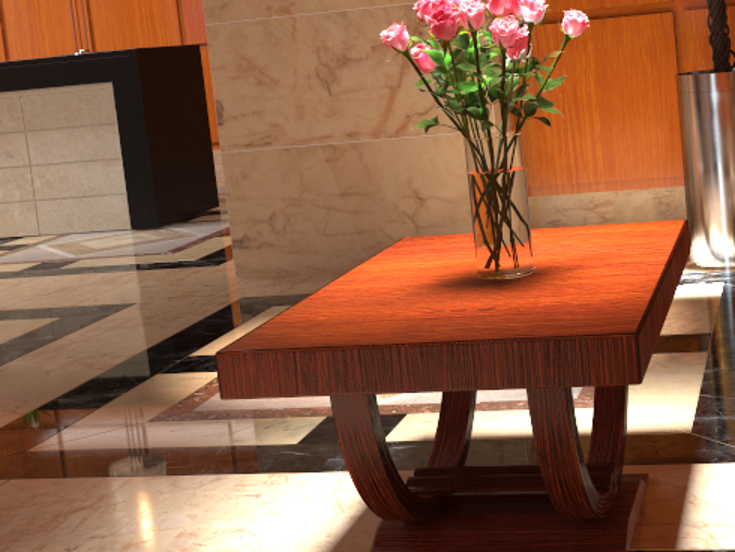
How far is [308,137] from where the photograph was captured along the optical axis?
20.2 ft

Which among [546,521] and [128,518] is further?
[128,518]

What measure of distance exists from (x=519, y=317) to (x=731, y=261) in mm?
3196

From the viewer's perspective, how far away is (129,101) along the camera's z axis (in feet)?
27.8

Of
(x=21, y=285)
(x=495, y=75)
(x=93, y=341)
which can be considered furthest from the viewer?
(x=21, y=285)

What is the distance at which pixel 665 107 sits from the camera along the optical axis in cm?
595

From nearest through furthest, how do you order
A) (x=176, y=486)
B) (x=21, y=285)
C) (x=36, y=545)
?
1. (x=36, y=545)
2. (x=176, y=486)
3. (x=21, y=285)

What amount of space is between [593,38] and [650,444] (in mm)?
3170

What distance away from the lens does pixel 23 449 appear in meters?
3.87

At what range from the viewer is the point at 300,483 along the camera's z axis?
3.27m

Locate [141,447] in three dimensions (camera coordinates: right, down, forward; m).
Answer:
(-0.61, 0.46, 3.74)

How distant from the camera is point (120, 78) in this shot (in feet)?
27.7

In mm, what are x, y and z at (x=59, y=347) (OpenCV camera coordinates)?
(-1168, 266, 5240)

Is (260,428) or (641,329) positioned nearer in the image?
(641,329)

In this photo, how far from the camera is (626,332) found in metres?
2.10

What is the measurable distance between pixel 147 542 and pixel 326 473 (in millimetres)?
499

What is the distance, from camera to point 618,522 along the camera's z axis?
264cm

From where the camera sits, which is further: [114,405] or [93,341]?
[93,341]

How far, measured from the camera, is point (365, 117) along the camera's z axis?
6.06m

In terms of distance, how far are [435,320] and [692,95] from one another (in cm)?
320

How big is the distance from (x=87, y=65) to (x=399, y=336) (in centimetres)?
665

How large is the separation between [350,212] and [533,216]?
872 mm

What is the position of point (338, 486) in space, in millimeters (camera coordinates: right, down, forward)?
(-66, 496, 3207)
